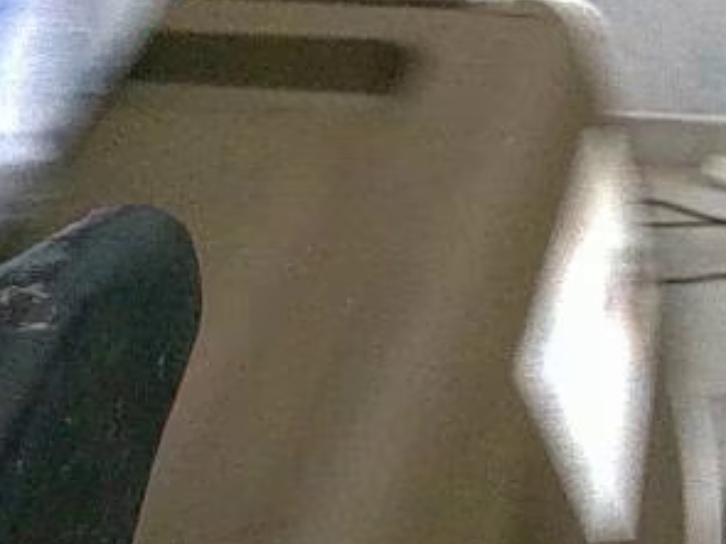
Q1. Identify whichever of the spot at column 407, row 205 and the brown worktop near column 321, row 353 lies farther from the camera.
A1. spot at column 407, row 205

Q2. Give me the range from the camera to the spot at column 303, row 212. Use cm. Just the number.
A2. 20.5

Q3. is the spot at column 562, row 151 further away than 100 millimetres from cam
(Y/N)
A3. Y

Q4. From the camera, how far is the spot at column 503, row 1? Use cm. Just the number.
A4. 25.7

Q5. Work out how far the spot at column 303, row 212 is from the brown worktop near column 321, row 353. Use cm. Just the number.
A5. 4.6

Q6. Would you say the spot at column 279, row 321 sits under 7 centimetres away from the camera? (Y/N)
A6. N

